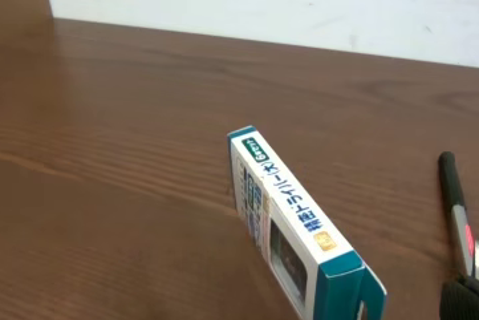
Estimate the left/right move needed to align the gripper with the blue-and-white box at (332, 286). In centimeters, please. Just the number. Count right as positive.
+5.1

